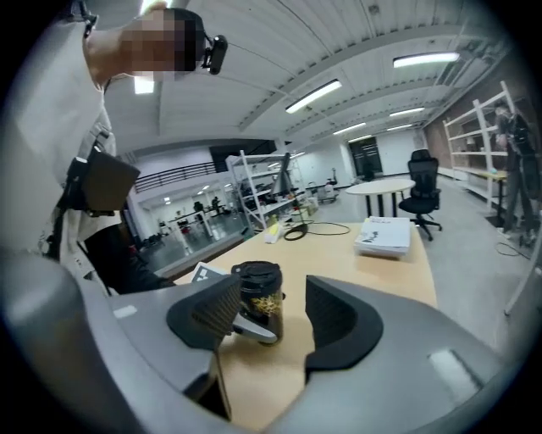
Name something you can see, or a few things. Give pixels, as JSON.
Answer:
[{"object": "bottle", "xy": [259, 299]}]

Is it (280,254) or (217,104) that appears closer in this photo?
(280,254)

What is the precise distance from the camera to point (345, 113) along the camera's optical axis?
9.636ft

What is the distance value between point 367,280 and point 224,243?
2817mm

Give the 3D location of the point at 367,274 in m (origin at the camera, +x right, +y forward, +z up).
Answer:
(0.299, 0.334, -0.191)

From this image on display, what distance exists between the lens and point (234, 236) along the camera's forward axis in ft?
9.399

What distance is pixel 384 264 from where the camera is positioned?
13.05 inches

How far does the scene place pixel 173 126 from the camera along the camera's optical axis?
180.4 cm

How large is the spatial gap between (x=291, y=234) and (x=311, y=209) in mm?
2866

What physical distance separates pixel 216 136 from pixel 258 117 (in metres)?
1.091

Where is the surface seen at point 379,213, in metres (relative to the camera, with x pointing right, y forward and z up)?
(1.300, 1.304, 0.023)

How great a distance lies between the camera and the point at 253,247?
0.777 m

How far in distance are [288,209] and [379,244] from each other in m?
3.312

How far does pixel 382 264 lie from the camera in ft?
1.097

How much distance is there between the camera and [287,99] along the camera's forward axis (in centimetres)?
211.9

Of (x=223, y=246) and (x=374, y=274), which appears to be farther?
(x=223, y=246)

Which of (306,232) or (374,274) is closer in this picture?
(374,274)

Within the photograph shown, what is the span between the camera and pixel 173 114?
1.499 meters
